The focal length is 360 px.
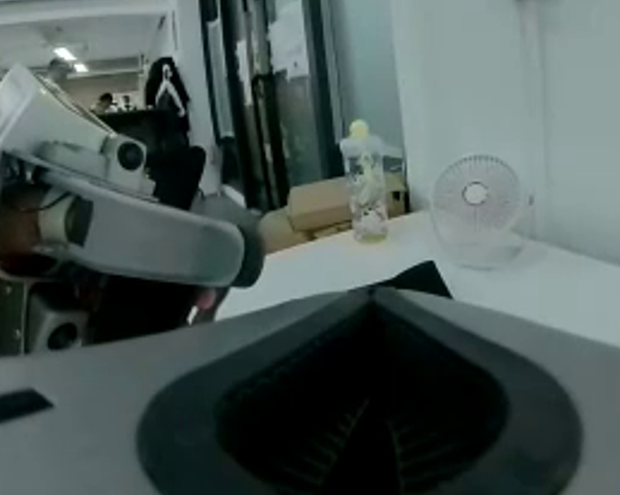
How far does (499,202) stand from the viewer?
1.685 ft

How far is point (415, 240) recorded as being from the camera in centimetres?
71.5

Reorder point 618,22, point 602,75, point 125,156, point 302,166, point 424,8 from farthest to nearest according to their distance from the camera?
point 302,166
point 424,8
point 602,75
point 618,22
point 125,156

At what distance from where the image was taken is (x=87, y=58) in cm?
406.8

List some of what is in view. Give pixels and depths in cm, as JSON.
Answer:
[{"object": "bag", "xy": [415, 280], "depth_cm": 55.5}]

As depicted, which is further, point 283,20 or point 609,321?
point 283,20

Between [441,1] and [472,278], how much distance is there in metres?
0.594

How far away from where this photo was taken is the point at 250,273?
0.146 metres

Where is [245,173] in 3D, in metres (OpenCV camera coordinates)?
(-0.588, -0.639, 3.228)

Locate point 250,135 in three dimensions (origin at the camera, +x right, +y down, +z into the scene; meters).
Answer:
(-0.529, -0.922, 2.982)

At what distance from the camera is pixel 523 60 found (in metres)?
0.524

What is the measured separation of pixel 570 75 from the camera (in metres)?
0.457

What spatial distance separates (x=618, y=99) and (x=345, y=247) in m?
0.574

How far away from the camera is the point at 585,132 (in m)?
0.481

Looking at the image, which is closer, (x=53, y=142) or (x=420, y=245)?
(x=53, y=142)

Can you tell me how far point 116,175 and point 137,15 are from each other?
16.385 ft

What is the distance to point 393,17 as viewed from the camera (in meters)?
0.747

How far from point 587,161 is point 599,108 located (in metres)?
0.097
